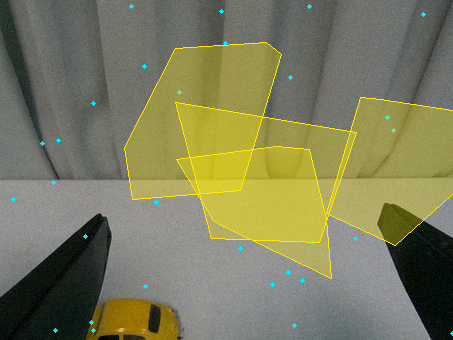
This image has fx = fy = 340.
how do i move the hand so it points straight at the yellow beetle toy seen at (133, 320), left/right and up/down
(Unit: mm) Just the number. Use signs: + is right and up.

(-73, -230)

